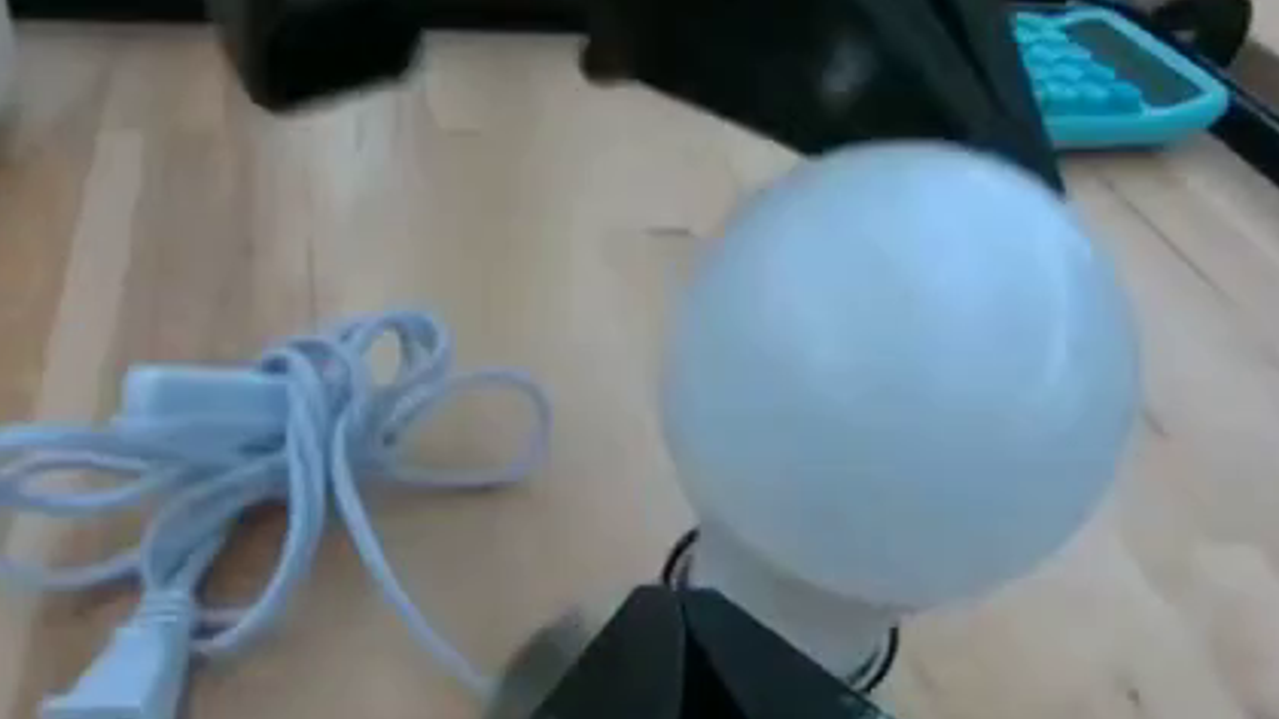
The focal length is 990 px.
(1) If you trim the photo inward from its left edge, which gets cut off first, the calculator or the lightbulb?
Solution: the lightbulb
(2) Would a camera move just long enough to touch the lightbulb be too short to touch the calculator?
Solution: yes
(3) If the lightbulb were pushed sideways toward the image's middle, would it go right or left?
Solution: left
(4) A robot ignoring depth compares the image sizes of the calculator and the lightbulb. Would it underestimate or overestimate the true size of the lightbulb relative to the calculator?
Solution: overestimate
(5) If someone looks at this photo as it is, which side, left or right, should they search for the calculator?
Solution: right
